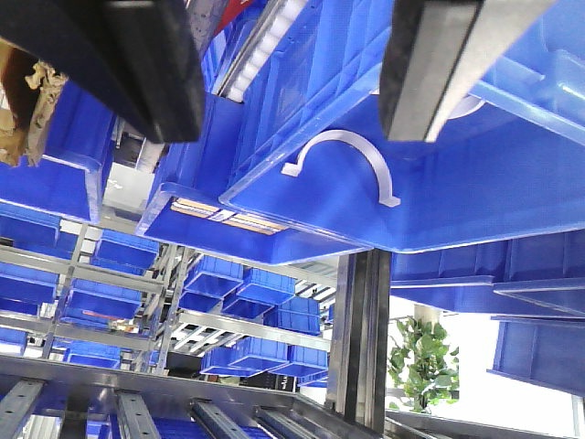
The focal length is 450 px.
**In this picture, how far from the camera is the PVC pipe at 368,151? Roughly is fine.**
The depth is 71 centimetres.

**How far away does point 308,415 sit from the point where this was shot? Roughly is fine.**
92 centimetres or so.

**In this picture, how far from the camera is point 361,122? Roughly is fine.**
Around 66 centimetres.

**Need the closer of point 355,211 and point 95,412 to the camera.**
That's point 355,211.

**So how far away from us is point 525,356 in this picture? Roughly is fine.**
125 centimetres, roughly.

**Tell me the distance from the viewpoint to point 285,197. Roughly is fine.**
Estimated at 66 centimetres.

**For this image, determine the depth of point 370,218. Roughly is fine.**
71 centimetres or so.

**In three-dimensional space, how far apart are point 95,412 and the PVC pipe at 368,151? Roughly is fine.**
My estimate is 70 centimetres.

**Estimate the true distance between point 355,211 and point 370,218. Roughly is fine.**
~3 centimetres

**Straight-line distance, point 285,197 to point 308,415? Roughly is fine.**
It's about 50 centimetres.

